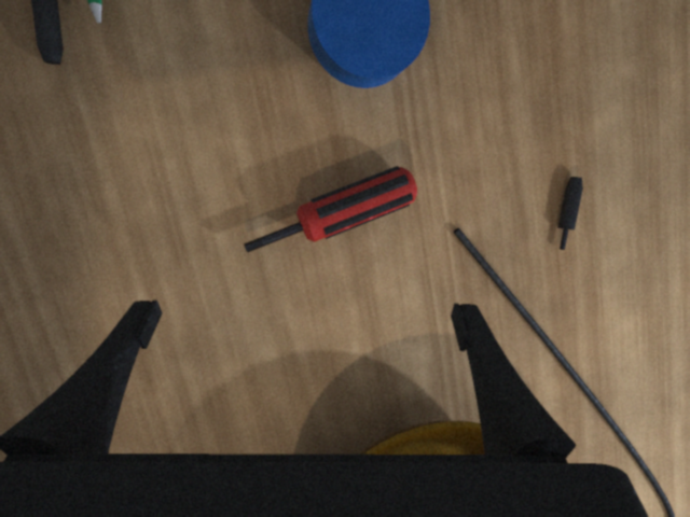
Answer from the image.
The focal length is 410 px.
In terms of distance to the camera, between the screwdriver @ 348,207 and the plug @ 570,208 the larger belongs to the plug.
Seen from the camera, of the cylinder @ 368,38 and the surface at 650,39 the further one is the surface at 650,39.
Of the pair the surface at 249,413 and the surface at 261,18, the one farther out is the surface at 249,413.
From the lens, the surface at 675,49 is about 10.7 inches away.
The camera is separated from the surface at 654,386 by 12.5 inches.
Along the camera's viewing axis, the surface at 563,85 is 10.3 inches out.
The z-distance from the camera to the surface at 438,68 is 9.6 inches.
